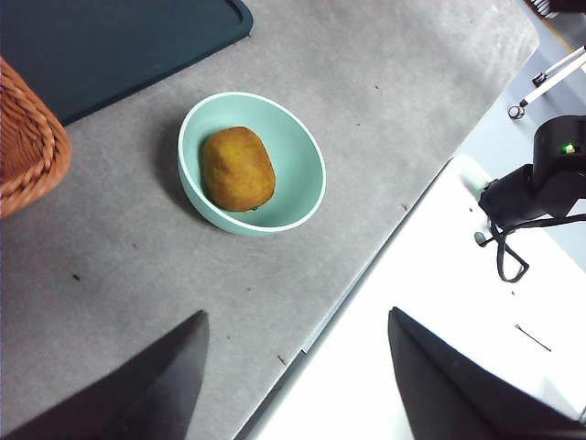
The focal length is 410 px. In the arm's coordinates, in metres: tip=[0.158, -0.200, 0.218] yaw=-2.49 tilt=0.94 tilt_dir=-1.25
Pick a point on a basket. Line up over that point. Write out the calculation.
Basket: pixel (35, 148)
Where the gripper would land: (182, 396)
Gap right in the image ≈ -0.114 m
Gap up in the image ≈ 0.123 m
Image right, in the arm's axes = (cos(yaw), sin(yaw)) = (cos(-2.49), sin(-2.49)) = (-0.795, -0.606)
Image up, in the arm's axes = (-sin(yaw), cos(yaw)) = (0.606, -0.795)
Move = gap right × image right + gap up × image up = -0.114 × (-0.795, -0.606) + 0.123 × (0.606, -0.795) = (0.165, -0.029) m
New position = tip + move = (0.158, -0.200) + (0.165, -0.029) = (0.323, -0.229) m
Distance to move = √(0.165² + (-0.029)²) = 0.168 m
Already lined up (within 0.02 m)? 0.168 ≥ 0.02, so no
